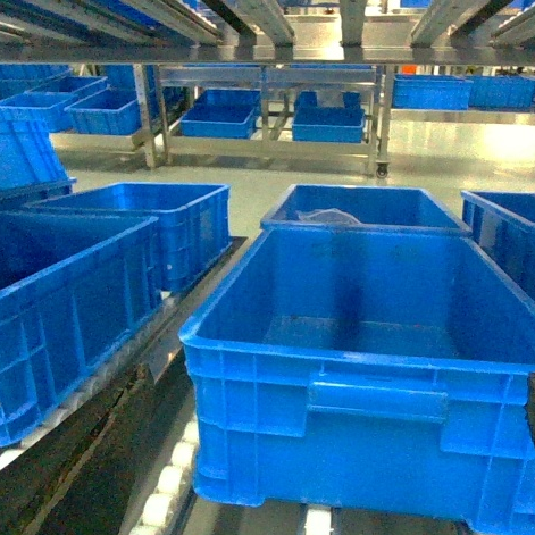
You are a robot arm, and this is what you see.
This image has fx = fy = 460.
Am I, at my fingertips, closer than 200 mm to the blue crate at (x=360, y=362)? Write 1 for yes and 0 for no.
Answer: 0
